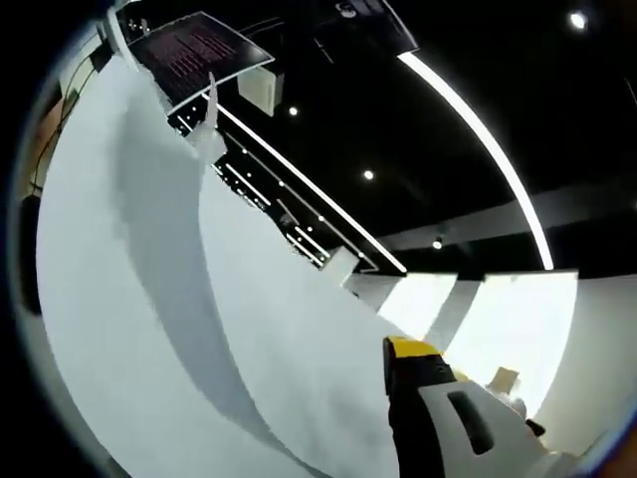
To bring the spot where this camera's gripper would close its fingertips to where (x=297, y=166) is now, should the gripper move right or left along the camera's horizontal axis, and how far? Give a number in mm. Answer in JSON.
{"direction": "left", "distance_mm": 890}

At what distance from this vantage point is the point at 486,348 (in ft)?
6.592

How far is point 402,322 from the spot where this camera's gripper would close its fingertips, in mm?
4197

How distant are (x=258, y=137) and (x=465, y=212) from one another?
419.0 centimetres

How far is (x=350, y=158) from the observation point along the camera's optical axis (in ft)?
10.580

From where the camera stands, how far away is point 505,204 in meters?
1.845

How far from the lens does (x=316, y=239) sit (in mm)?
6535

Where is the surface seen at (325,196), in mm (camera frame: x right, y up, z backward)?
(-252, 889, -4315)

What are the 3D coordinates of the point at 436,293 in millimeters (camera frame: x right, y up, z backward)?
(1899, -1038, -3664)

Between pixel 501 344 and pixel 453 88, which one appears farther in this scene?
pixel 501 344

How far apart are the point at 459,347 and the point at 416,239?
6.848ft

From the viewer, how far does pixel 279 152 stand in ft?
13.523

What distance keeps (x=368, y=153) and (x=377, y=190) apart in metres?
0.720

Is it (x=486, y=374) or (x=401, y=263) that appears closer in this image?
(x=486, y=374)

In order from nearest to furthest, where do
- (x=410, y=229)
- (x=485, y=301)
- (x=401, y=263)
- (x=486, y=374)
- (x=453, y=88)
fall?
(x=453, y=88), (x=486, y=374), (x=485, y=301), (x=410, y=229), (x=401, y=263)

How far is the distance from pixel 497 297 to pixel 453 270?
1.267m

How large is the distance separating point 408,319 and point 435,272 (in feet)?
3.940

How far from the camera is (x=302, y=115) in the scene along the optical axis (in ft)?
9.768

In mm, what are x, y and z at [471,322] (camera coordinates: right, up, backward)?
(2013, -1249, -2541)

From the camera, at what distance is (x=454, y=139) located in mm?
1812

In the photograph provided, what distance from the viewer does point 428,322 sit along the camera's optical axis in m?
3.272

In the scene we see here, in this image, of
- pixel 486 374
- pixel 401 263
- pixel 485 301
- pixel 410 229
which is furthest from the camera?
pixel 401 263

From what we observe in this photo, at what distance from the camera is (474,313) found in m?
2.607

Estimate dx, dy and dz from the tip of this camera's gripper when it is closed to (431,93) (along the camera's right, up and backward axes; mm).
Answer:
(922, 1492, -1428)

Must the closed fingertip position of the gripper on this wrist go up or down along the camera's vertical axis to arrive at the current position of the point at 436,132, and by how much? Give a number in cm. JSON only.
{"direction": "up", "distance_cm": 121.1}

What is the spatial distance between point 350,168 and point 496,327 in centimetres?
336.6

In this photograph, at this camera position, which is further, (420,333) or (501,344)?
(420,333)
